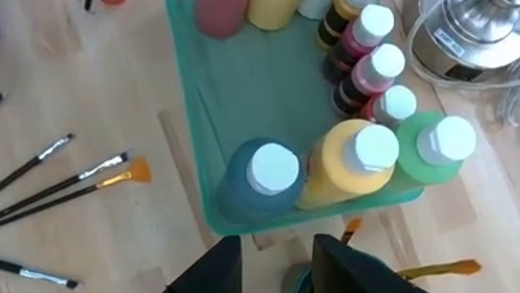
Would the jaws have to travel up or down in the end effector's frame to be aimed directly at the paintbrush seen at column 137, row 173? Down.
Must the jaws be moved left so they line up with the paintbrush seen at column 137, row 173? Yes.
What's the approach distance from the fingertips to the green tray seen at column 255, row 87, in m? 0.324 meters.
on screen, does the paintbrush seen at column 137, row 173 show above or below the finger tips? Above.
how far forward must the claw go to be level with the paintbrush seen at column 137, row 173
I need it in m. 0.270 meters.
